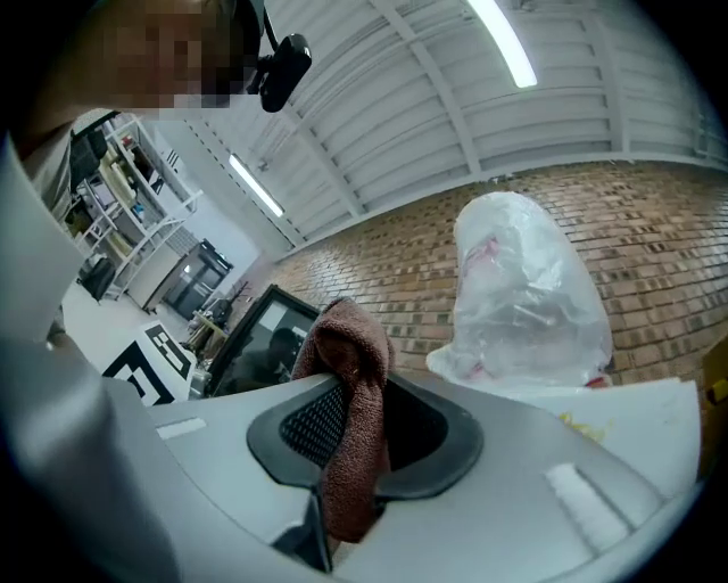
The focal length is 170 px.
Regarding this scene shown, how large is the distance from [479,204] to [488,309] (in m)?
0.288

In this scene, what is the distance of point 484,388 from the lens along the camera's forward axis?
0.160 m

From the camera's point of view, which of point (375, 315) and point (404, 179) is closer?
point (375, 315)

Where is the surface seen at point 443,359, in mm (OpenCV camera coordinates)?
(108, 103, 222)

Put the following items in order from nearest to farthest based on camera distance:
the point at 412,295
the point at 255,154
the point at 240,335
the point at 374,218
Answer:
the point at 240,335 → the point at 412,295 → the point at 374,218 → the point at 255,154

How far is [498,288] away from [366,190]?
7.629 ft

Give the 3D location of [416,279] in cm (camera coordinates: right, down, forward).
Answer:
(25.3, -3.4, 84.4)

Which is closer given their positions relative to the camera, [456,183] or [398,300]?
[398,300]

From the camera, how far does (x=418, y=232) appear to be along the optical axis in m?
1.127

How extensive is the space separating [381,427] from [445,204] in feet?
4.726

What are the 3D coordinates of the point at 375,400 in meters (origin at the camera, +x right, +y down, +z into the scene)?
(0.005, 0.064, 0.086)

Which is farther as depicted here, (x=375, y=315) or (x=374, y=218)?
(x=374, y=218)

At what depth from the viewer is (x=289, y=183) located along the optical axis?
2367 mm

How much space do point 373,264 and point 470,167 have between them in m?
1.395

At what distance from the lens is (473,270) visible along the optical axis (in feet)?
0.856

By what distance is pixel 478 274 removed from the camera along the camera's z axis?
9.58 inches

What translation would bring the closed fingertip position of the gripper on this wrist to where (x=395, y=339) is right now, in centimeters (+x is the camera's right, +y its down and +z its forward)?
(12.5, 16.6, 57.6)

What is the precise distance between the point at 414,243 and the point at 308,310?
777 millimetres

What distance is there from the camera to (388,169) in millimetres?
1802

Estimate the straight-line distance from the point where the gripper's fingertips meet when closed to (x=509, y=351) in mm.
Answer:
176

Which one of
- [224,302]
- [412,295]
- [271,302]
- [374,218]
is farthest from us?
[224,302]

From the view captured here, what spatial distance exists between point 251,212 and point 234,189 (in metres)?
0.588

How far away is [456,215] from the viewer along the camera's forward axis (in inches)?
39.91

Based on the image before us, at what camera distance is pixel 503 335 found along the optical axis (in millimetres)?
168

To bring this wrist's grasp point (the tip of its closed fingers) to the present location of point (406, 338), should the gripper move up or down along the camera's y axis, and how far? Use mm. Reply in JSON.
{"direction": "down", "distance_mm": 155}

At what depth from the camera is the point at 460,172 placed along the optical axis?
151.4 centimetres

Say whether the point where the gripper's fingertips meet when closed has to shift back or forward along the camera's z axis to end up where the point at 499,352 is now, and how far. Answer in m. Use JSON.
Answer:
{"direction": "forward", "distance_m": 0.056}
